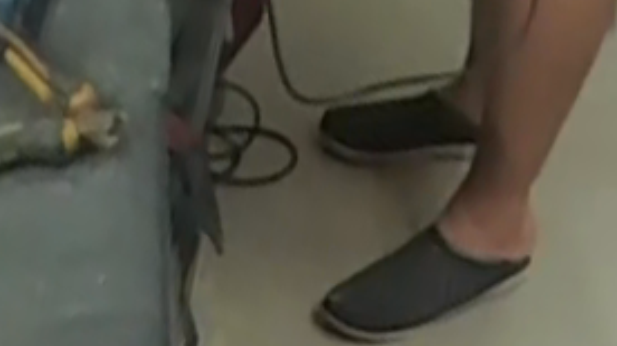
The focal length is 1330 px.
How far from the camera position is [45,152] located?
53.4cm

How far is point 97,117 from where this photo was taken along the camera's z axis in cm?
54.2

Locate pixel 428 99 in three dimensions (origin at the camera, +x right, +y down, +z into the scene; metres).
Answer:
(0.161, -0.099, 1.802)

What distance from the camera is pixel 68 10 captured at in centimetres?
64.2

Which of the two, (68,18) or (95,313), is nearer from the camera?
(95,313)

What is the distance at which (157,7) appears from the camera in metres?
0.633

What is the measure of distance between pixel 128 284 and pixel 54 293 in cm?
2.6

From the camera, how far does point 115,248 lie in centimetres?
48.2

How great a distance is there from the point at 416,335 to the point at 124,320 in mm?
1123

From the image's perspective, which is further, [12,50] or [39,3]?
[39,3]

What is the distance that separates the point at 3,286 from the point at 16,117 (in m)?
0.102

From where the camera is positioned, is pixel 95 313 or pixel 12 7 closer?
pixel 95 313

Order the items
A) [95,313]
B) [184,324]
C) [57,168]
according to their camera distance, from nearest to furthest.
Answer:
[95,313] < [57,168] < [184,324]

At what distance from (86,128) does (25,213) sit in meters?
0.049

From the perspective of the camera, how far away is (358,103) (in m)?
1.810

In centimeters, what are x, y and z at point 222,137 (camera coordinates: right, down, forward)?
(-12.1, -5.0, 188.0)

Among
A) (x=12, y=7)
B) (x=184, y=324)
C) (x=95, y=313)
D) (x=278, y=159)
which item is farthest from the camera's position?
(x=278, y=159)

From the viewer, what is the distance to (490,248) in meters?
1.664

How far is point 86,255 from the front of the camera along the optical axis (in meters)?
0.480

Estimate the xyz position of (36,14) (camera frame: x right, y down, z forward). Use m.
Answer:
(-0.129, -0.075, 0.635)

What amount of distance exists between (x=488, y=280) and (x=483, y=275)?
0.011 meters

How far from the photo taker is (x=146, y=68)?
1.951 feet

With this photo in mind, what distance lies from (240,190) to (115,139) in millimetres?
1316
